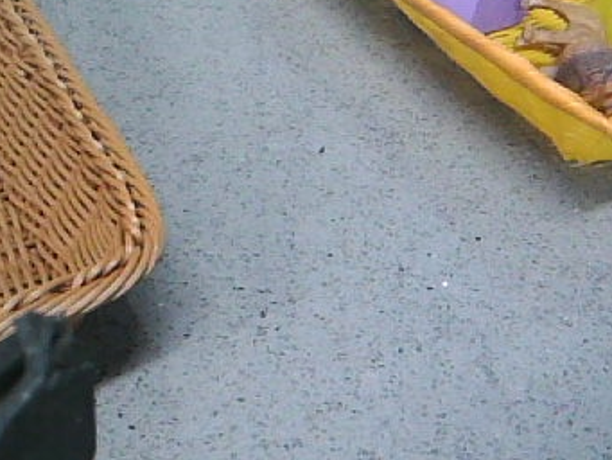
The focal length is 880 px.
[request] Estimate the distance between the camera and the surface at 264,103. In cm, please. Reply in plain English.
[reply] Looks like 49.7 centimeters.
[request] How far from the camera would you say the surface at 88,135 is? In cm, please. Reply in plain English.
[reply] I'd estimate 36.2 centimeters.
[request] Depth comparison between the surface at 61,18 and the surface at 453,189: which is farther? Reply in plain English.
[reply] The surface at 61,18.
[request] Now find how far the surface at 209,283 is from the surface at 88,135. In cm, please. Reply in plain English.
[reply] Around 8.3 centimeters, point to point.
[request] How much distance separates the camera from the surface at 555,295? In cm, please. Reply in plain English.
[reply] Maybe 39.7 centimeters.
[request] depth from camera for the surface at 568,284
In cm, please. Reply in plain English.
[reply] Roughly 40.2 centimeters from the viewpoint.
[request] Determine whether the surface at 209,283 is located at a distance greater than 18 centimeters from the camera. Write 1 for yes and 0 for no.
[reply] 1
